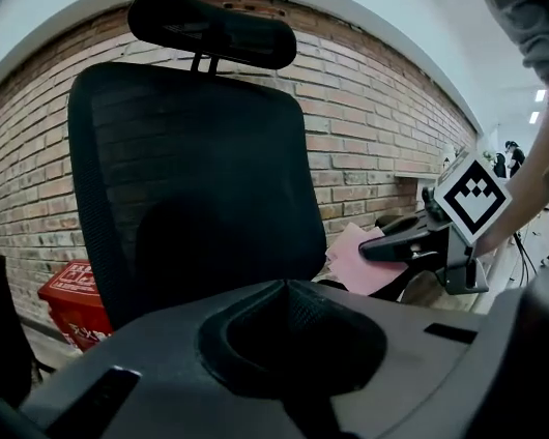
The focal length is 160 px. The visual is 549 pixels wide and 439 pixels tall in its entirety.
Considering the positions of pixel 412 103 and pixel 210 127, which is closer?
pixel 210 127

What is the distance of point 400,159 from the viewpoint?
594 mm

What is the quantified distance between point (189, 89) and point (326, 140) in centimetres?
42.6

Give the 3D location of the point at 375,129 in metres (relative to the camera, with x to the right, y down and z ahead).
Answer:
(0.421, -0.369, 0.514)

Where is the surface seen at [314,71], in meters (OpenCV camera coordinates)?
(0.134, -0.511, 0.395)

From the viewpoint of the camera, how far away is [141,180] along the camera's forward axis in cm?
18.9

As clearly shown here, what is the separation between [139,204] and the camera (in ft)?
0.606

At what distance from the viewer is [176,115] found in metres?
0.220

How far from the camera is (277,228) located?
31.6cm

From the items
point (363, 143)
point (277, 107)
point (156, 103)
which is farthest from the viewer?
point (363, 143)

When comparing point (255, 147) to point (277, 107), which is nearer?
point (255, 147)

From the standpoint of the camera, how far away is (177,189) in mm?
220

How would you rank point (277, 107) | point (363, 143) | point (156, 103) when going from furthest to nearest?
point (363, 143)
point (277, 107)
point (156, 103)

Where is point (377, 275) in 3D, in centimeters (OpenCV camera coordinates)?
(15.3, 8.8, 20.4)

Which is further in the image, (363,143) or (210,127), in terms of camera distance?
(363,143)

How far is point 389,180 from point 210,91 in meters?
0.758

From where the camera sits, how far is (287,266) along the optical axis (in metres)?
0.330

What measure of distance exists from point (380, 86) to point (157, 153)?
87.8 centimetres

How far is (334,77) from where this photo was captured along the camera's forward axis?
1.363 feet

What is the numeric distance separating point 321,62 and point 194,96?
0.489 meters

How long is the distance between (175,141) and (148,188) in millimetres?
92

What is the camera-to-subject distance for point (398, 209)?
2.167 feet

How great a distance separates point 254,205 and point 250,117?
202mm
